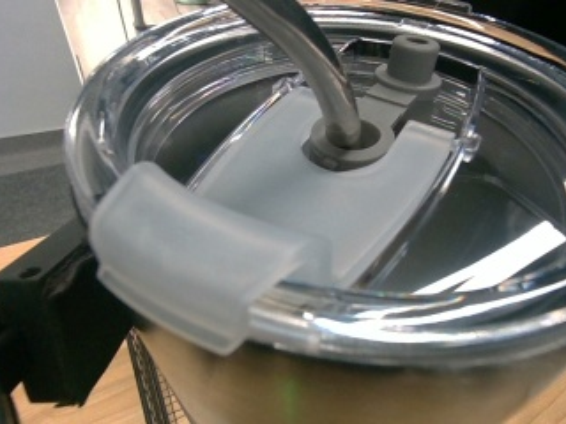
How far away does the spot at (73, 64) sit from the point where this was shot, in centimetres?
~149.8 centimetres
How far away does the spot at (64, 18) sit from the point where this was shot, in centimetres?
~144.0 centimetres
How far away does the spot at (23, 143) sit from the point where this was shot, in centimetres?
~161.5 centimetres
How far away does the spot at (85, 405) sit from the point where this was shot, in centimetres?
~29.3 centimetres
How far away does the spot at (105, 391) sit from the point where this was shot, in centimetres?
~30.0 centimetres
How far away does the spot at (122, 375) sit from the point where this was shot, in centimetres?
~30.8 centimetres
